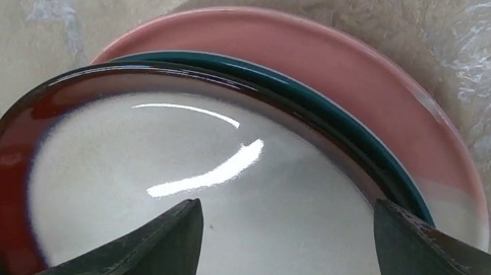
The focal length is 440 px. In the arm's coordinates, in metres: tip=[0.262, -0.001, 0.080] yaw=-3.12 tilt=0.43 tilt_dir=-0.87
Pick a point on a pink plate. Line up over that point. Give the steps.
Pink plate: pixel (283, 42)
Going straight down, the gripper lands at: (304, 163)
Gap right in the picture: about -0.016 m
Gap up in the picture: about 0.038 m
Picture right, in the arm's axes = (cos(yaw), sin(yaw)) = (cos(-3.12), sin(-3.12)) = (-1.000, -0.022)
Picture up, in the arm's axes = (-sin(yaw), cos(yaw)) = (0.022, -1.000)
Move = gap right * picture right + gap up * picture up = -0.016 * (-1.000, -0.022) + 0.038 * (0.022, -1.000) = (0.017, -0.038) m
Target = tip + move = (0.262, -0.001) + (0.017, -0.038) = (0.279, -0.039) m
Length of the move = sqrt(0.017^2 + (-0.038)^2) = 0.042 m
Already lined up (within 0.02 m)? 0.042 >= 0.02, so no
